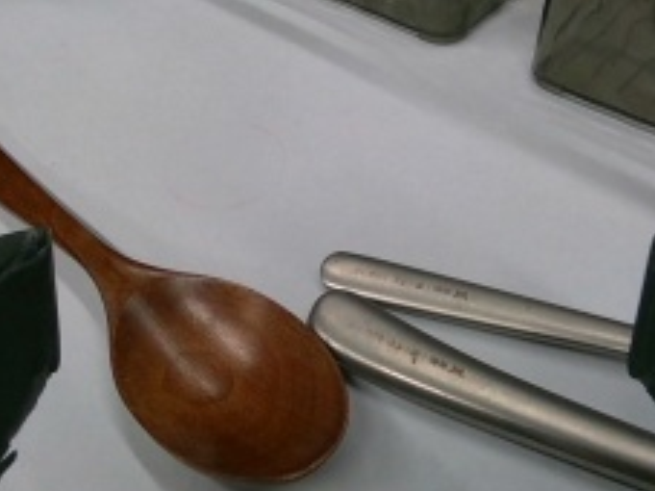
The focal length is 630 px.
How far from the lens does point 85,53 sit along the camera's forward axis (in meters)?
0.244

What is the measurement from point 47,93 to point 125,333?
0.426 ft

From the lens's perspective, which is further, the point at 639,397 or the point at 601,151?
the point at 601,151

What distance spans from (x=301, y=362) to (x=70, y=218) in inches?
3.44

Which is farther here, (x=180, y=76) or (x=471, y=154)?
(x=180, y=76)

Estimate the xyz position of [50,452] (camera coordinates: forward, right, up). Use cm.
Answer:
(14.2, -6.4, -4.7)

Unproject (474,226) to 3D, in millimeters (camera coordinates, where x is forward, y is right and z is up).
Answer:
(177, 40, 5)

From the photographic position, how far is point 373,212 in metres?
0.182

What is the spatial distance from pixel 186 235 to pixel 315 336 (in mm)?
59

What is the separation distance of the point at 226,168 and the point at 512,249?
3.49 inches

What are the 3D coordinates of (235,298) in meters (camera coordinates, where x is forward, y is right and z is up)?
(0.145, -0.022, -0.012)

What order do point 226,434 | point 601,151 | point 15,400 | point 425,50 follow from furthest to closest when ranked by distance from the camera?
point 425,50 > point 601,151 > point 226,434 > point 15,400

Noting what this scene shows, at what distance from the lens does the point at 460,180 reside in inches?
7.39

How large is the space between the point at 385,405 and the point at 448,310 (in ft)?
0.093

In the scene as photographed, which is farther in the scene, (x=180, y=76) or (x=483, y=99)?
(x=180, y=76)

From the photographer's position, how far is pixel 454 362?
146 millimetres

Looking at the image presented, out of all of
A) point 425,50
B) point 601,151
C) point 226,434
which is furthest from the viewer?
point 425,50

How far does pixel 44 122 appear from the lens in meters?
0.218

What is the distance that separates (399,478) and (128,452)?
60 millimetres

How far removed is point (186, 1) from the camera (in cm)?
26.3

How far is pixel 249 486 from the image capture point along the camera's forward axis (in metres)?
0.136

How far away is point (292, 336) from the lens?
0.138 meters

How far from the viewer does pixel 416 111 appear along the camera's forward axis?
20.8 cm
